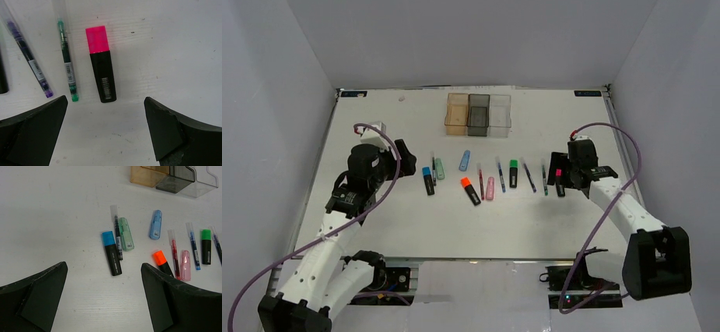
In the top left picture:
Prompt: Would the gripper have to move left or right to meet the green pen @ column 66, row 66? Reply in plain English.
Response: Should be left.

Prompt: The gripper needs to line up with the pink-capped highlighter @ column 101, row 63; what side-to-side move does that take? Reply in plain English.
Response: About 0.7 cm left, I think.

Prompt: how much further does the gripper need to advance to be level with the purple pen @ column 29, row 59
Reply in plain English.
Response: Roughly 6.4 cm.

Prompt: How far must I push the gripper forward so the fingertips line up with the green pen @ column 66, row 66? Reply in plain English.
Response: 5.8 cm ahead.

